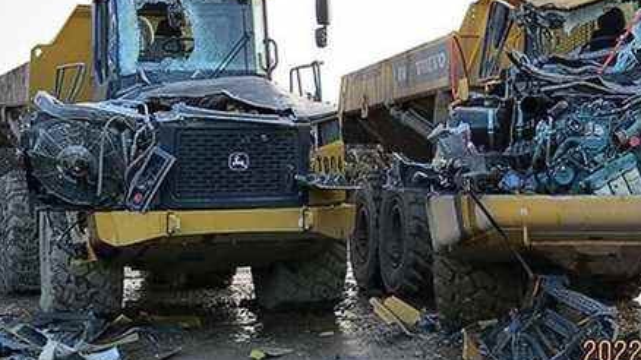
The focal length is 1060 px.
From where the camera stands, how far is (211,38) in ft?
29.8

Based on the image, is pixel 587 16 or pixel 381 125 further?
pixel 381 125

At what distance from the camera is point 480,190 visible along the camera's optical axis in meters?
6.20

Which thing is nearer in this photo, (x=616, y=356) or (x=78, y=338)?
(x=616, y=356)

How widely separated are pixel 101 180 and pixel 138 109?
2.17 ft

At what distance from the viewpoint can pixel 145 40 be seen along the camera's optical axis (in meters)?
8.95

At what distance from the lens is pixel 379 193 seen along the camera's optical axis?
420 inches

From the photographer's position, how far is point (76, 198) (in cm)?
753

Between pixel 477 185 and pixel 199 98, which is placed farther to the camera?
pixel 199 98

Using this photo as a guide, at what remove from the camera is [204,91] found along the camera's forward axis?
8.29 m

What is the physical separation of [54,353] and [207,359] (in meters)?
0.98

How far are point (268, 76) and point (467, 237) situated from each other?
349 cm

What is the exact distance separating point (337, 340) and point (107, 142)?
7.14 feet

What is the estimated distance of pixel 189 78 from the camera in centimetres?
886

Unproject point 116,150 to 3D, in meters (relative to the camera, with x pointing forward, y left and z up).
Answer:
(7.52, 1.42, 0.21)

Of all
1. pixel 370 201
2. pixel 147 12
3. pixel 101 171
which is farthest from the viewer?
pixel 370 201

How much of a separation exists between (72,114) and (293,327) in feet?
7.93

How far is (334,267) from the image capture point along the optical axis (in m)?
8.77

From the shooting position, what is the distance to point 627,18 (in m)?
7.58

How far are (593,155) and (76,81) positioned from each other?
5.50 metres

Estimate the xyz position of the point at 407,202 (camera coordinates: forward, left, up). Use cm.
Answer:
(962, -79, -21)

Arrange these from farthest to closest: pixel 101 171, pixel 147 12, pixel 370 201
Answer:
pixel 370 201
pixel 147 12
pixel 101 171

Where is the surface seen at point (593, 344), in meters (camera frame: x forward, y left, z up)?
(5.85, -1.51, -0.91)
